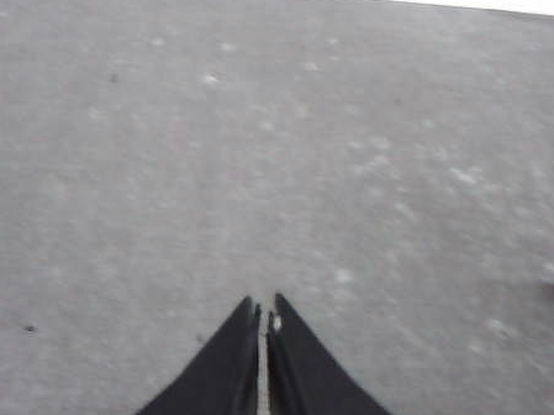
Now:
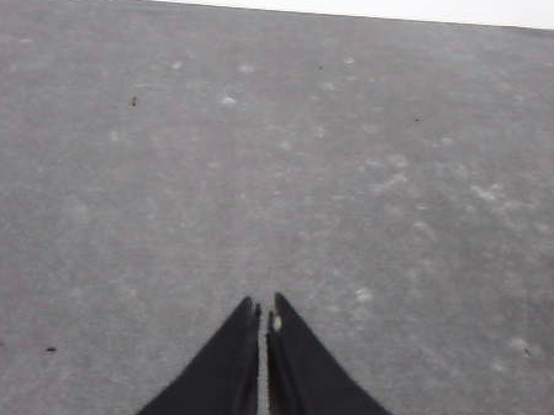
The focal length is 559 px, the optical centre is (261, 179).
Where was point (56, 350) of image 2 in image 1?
[35, 329]
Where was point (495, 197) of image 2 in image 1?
[474, 179]
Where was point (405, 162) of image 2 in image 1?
[386, 144]
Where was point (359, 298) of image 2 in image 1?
[339, 279]
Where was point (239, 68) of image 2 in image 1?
[222, 46]
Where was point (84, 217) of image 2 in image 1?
[63, 196]
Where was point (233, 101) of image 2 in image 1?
[215, 80]
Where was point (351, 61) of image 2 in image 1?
[334, 41]
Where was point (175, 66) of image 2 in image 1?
[156, 42]
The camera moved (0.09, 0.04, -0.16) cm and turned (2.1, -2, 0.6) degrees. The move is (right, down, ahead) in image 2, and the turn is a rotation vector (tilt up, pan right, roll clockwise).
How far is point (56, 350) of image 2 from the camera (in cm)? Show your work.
Same point in image 1: (35, 329)
Lens distortion: small
Without the rotation = (35, 329) rotated by (-2.1, 2, -0.6) degrees = (57, 351)
Parallax in x = 57 − 56 = 1 px, too small to triangulate
Depth ≈ 25.0 cm
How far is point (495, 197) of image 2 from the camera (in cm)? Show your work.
Same point in image 1: (474, 179)
Lens distortion: small
Without the rotation = (474, 179) rotated by (-2.1, 2, -0.6) degrees = (497, 197)
Parallax in x = 497 − 495 = 2 px, too small to triangulate
Depth ≈ 38.8 cm
